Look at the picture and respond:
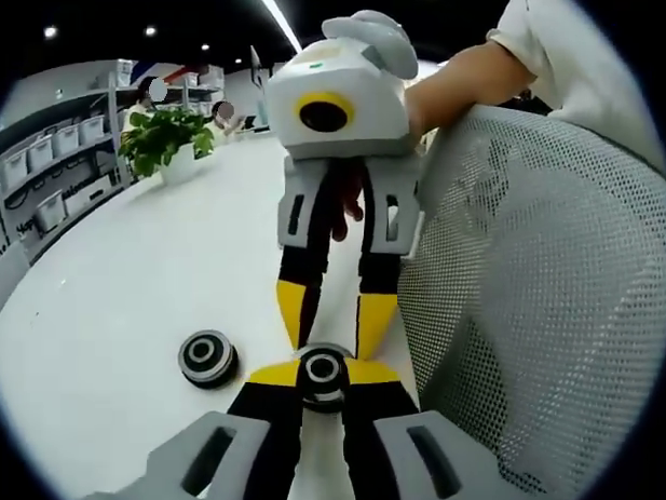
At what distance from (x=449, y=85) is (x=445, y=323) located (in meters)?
0.228

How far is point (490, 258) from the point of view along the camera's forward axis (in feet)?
0.452

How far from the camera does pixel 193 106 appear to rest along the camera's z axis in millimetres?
2607

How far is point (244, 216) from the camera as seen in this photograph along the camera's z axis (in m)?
0.339

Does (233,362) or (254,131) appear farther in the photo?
(254,131)

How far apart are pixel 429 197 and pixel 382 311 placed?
153mm

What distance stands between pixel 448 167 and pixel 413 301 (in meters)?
0.137

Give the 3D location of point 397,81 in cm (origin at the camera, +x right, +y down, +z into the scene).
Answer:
(3.3, -8.7, 9.1)

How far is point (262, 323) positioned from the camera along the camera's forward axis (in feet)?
0.551

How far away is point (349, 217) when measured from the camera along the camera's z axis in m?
0.320

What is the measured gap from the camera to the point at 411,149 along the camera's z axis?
0.120 m

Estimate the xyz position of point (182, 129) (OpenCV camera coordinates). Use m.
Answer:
(-0.473, -0.388, 0.534)

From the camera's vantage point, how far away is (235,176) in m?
0.576

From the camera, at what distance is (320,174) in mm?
141

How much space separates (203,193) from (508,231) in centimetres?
56.8

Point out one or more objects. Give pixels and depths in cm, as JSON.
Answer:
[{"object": "potted plant", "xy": [165, 139], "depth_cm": 51.8}]

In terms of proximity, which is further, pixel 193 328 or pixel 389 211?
pixel 193 328

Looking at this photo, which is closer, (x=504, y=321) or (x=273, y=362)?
(x=504, y=321)
